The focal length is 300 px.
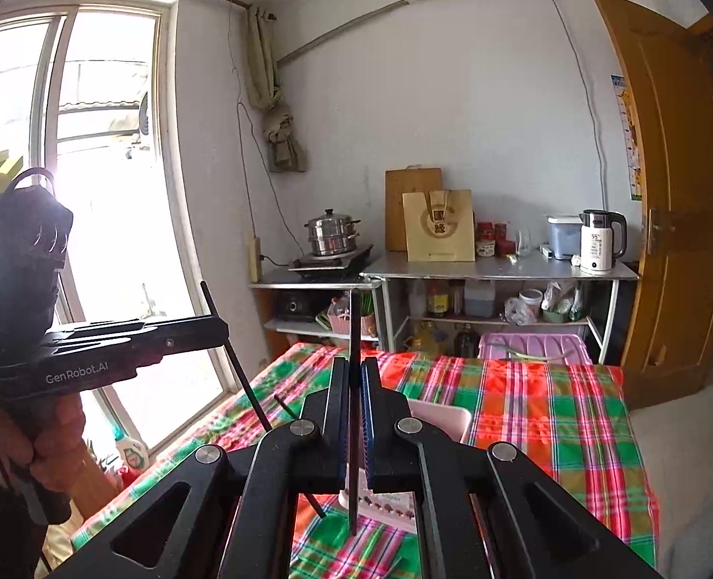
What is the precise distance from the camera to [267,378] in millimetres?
646

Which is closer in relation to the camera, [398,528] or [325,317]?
[398,528]

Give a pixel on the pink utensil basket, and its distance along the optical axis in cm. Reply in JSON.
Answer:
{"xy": [445, 415], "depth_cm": 31.0}

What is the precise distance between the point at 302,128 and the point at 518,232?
4.496ft

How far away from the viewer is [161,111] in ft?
3.410

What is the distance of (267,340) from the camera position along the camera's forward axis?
5.573 feet

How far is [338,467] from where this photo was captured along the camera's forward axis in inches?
2.67

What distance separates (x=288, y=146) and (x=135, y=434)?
5.745ft

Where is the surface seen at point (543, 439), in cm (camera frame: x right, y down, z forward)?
(29.1, 23.1, 36.0)

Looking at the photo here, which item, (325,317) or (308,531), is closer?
(308,531)

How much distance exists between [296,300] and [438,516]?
5.357ft

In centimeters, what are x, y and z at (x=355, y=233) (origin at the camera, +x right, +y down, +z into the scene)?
(-0.5, -27.9, 150.7)

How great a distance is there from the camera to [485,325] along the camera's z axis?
149.2 cm

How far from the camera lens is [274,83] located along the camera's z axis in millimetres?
1415

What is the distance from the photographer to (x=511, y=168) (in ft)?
4.211

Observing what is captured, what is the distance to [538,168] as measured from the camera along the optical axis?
4.010 feet

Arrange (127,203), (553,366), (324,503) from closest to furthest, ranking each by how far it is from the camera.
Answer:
(324,503)
(553,366)
(127,203)

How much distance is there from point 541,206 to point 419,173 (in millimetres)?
656
